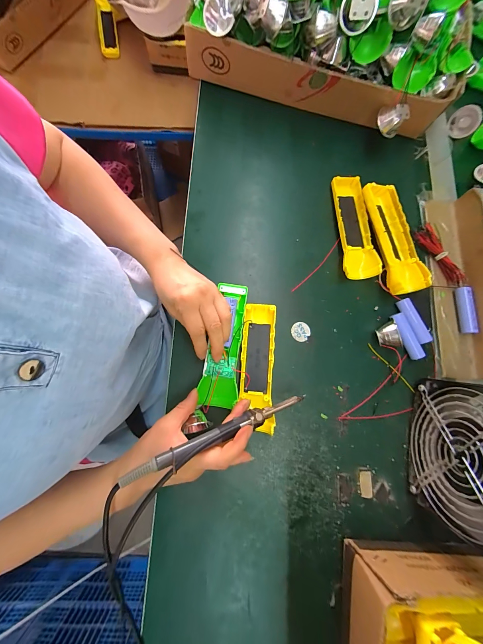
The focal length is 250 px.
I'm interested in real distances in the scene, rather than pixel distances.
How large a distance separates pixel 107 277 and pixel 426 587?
15.70 inches

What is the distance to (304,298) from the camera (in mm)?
365

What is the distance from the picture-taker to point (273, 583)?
12.26 inches

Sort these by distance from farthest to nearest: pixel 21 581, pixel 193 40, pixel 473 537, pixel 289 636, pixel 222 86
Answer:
pixel 21 581 → pixel 222 86 → pixel 193 40 → pixel 289 636 → pixel 473 537

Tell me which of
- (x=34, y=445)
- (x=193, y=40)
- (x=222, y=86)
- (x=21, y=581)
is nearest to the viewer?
(x=34, y=445)

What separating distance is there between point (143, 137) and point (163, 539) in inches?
32.04

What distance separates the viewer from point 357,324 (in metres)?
0.365

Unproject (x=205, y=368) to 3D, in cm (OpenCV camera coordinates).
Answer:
(-4.6, 5.8, 31.8)

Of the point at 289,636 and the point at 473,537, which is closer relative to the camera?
the point at 473,537

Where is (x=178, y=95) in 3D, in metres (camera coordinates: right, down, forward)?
(-0.159, -0.572, 0.592)

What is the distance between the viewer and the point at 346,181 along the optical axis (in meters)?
0.386

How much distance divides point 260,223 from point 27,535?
45.2 centimetres

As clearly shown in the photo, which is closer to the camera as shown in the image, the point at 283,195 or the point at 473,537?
the point at 473,537

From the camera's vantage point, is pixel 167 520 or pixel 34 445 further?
pixel 167 520

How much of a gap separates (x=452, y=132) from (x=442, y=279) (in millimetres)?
276

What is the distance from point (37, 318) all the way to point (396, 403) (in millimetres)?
410

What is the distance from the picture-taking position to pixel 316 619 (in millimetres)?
306

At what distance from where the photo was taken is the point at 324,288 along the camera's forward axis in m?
0.368

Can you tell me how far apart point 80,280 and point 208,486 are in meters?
0.288

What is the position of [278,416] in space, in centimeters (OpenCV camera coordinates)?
(4.9, 12.5, 34.2)

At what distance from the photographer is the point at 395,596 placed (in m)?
0.237

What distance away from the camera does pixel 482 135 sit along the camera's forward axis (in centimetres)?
41.2

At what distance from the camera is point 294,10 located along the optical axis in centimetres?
30.7
